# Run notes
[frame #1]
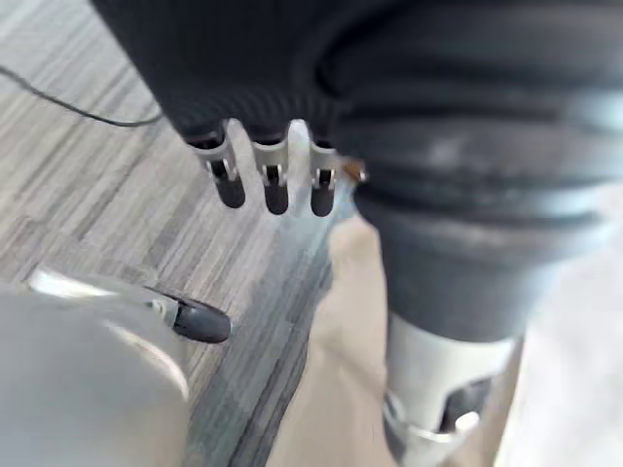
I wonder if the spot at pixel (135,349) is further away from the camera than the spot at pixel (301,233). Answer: No.
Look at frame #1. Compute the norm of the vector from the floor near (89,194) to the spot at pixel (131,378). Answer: About 50.5 centimeters.
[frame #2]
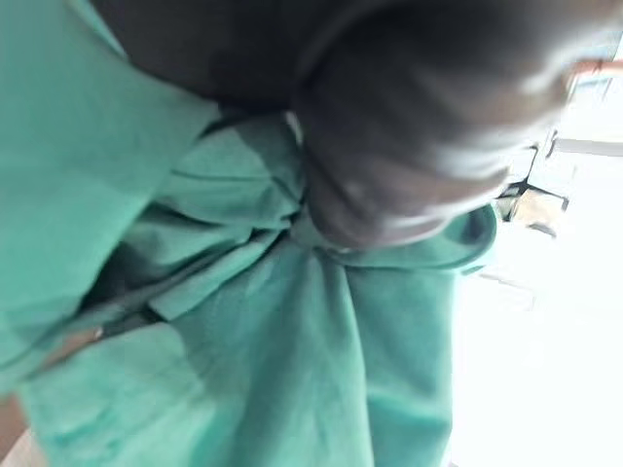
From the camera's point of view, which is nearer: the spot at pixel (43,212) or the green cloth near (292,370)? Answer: The spot at pixel (43,212).
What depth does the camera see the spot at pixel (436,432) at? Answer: About 9.2 centimeters.
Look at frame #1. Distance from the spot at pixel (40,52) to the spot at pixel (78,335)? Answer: About 68.0 centimeters.
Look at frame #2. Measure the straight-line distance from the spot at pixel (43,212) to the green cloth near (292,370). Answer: About 7.1 centimeters.
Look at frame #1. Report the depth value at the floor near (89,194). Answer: About 51.4 centimeters.
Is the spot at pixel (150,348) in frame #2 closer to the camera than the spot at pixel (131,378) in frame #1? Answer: Yes.
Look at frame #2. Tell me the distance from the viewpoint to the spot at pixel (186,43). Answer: About 6.1 centimeters.
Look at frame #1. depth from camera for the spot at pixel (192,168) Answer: About 58.9 centimeters.
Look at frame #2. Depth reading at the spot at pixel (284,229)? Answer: About 10.3 centimeters.
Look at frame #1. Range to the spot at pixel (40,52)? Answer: About 52.9 centimeters.
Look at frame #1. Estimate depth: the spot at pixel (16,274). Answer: About 45.5 centimeters.
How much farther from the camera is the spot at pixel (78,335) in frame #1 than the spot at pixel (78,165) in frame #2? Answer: 7.4 centimeters.
